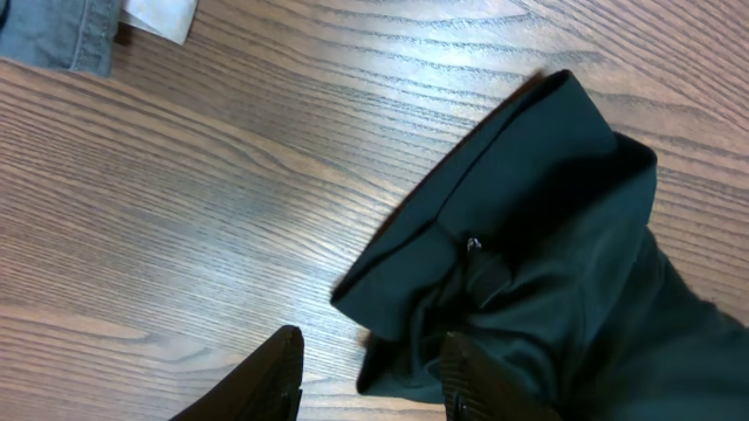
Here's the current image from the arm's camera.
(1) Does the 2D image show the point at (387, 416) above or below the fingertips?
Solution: The point at (387, 416) appears below the fingertips in the 2D image.
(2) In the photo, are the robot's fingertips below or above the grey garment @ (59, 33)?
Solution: In the photo, the robot's fingertips are below the grey garment @ (59, 33).
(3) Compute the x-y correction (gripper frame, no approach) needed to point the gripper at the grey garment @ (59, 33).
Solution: Move the gripper 0.129 metres left and 0.070 metres up.
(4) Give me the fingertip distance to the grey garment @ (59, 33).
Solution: 0.177 metres, roughly.
